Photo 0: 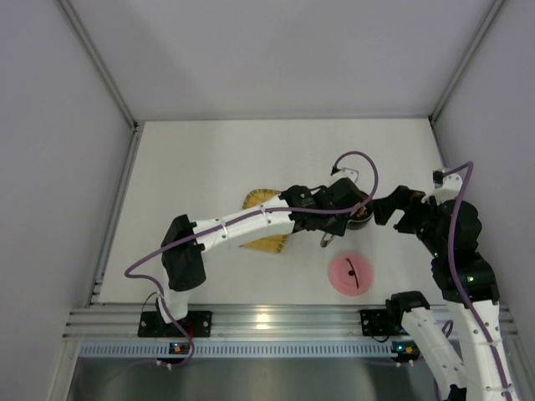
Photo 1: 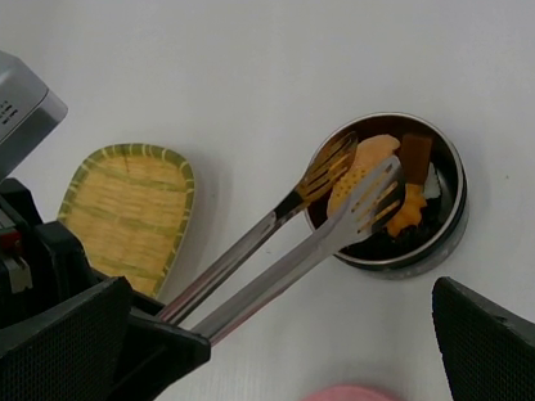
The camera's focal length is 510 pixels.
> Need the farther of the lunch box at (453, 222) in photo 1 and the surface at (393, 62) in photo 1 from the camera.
surface at (393, 62) in photo 1
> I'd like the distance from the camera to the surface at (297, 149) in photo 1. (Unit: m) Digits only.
0.478
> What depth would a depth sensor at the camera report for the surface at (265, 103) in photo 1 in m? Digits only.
0.513
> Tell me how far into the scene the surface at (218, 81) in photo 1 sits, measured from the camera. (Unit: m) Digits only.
0.552
